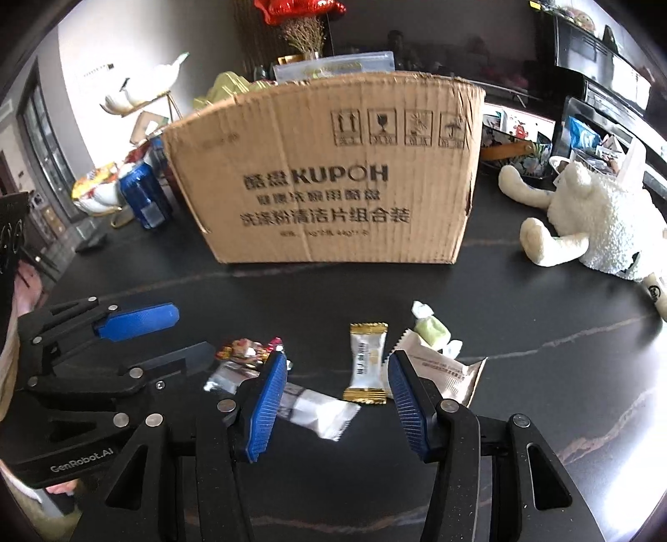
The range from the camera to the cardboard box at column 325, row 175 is 6.2 inches.
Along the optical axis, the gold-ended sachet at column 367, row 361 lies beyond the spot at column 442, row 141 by 1.4 inches.
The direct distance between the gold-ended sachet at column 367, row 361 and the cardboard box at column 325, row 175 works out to 4.9 inches.
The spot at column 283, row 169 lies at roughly 6.2 inches from the camera.
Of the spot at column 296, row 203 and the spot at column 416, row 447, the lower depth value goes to the spot at column 416, row 447.
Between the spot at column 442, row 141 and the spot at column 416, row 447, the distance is 6.1 inches.
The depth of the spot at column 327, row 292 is 8.4 inches.
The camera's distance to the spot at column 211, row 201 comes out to 7.2 inches.
